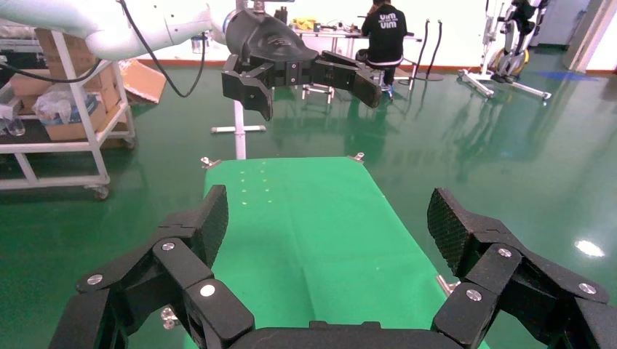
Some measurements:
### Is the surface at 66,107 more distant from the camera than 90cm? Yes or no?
Yes

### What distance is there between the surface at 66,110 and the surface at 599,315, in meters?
The real-world distance between the surface at 66,110 and the surface at 599,315 is approximately 1.915m.

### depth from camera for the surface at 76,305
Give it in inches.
From the lens, the surface at 76,305 is about 3.0in away.

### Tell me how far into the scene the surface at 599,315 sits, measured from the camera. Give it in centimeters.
The z-distance from the camera to the surface at 599,315 is 7.6cm.

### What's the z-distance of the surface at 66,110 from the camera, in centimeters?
From the viewpoint of this photo, the surface at 66,110 is 149.7cm away.

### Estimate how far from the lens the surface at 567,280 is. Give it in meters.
The surface at 567,280 appears at a camera distance of 0.088m.

